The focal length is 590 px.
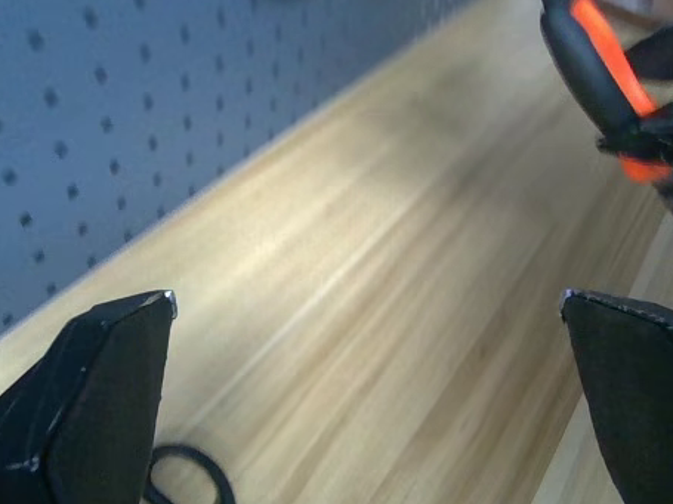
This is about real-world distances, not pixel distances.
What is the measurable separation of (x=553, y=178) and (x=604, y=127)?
0.202 m

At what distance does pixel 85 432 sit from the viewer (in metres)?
0.067

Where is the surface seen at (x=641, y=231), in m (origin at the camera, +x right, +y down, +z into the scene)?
(0.201, -0.013, 0.389)

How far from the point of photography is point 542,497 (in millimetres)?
258

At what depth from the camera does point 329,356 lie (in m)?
0.288

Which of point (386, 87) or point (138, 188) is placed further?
point (386, 87)

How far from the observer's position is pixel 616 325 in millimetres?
92

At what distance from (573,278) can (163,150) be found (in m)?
0.245

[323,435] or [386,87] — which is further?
[386,87]

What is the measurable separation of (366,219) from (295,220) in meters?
0.044

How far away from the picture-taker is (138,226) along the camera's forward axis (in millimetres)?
313

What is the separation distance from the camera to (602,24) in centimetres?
20.4

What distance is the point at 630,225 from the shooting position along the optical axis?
390mm

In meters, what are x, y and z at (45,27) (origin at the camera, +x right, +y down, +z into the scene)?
(-0.104, -0.080, 0.205)

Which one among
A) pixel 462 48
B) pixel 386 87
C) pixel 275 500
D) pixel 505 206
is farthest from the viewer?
pixel 462 48

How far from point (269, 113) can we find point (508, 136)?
7.13 inches

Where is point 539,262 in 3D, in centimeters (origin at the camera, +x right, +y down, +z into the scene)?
(12.2, 0.7, 35.5)

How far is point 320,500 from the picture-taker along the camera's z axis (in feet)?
0.793

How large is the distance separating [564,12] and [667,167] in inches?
2.81

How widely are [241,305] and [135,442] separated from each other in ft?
0.714

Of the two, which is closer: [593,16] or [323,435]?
[593,16]

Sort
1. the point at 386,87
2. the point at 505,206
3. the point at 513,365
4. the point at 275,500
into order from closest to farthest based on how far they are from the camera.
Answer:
the point at 275,500 < the point at 513,365 < the point at 505,206 < the point at 386,87

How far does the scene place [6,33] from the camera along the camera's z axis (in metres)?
0.194
